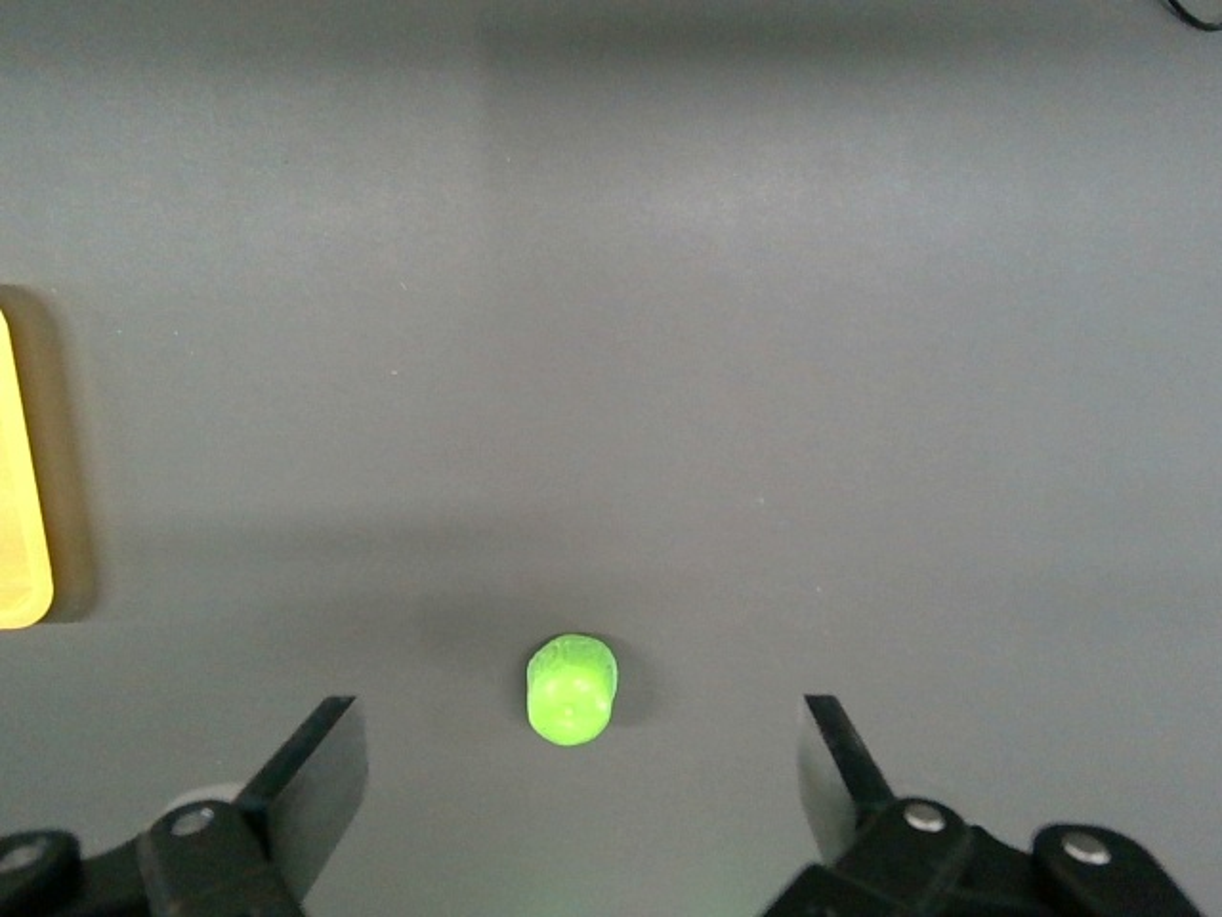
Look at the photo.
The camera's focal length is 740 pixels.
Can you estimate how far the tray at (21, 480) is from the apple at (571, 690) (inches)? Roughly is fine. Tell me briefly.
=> Straight line: 17 inches.
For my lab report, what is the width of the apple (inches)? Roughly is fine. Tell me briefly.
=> I'd put it at 3 inches.
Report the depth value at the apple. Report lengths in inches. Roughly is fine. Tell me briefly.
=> Close to 21 inches.
